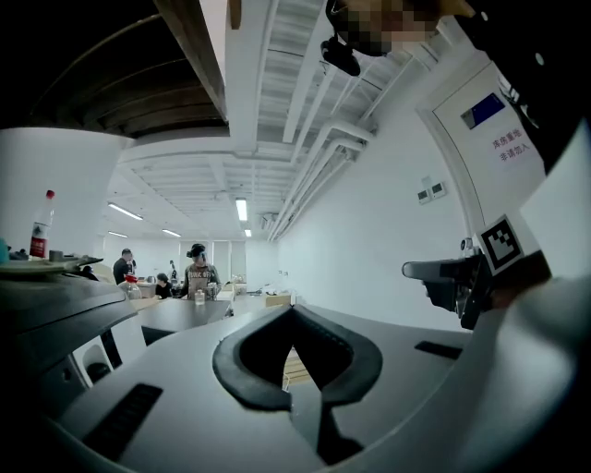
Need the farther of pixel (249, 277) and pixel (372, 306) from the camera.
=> pixel (249, 277)
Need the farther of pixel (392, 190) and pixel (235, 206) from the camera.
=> pixel (235, 206)
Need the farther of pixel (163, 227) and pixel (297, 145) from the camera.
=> pixel (163, 227)
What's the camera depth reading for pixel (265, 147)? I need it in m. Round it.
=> 1.4 m
